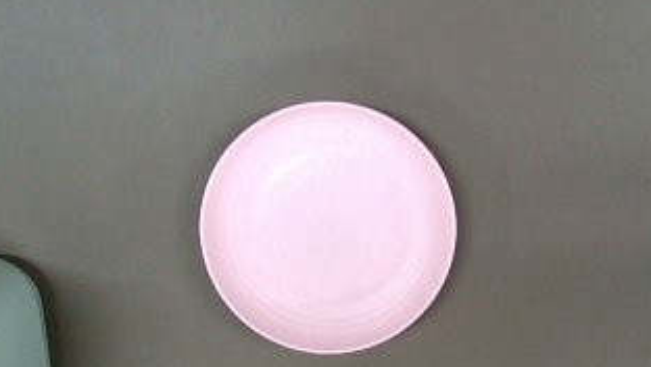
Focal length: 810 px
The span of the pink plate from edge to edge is 200 millimeters.
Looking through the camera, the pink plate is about 649 millimeters away.
